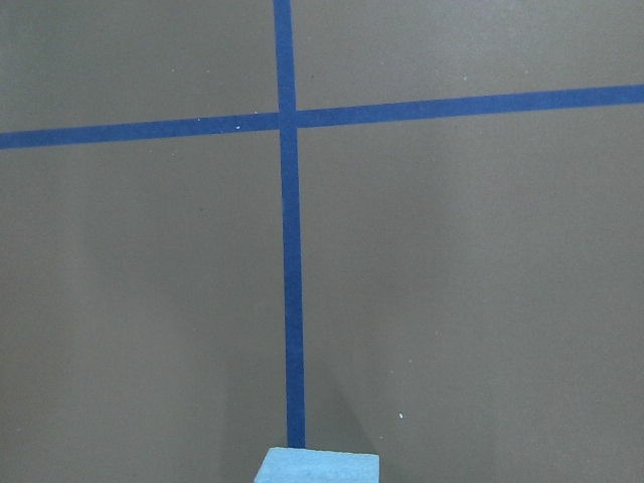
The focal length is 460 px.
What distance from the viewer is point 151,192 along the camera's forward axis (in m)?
0.27

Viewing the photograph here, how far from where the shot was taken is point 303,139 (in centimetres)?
26.3

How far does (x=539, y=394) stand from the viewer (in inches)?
9.55

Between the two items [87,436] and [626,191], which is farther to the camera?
[87,436]

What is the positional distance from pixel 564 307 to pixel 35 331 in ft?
0.98

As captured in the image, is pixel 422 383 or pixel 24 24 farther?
pixel 24 24

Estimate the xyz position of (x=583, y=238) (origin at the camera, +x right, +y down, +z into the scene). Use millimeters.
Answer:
(138, 0, 245)

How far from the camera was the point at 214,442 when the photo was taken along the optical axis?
0.26 meters

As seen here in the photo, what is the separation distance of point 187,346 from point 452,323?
0.15 m

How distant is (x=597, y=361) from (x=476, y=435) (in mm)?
73

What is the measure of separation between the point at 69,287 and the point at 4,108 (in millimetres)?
119

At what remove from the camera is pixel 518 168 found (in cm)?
25.0

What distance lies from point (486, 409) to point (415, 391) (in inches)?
1.49

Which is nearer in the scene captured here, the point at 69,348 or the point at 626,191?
the point at 626,191

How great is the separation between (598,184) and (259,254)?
0.19 m

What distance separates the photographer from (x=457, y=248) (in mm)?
251

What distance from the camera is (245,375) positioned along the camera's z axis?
259mm

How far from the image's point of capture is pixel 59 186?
10.88 inches

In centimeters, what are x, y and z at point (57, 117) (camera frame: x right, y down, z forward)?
(-15.9, -7.4, 27.9)

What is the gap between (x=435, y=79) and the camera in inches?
10.12

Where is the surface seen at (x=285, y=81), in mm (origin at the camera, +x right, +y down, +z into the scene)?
(-21, -91, 266)
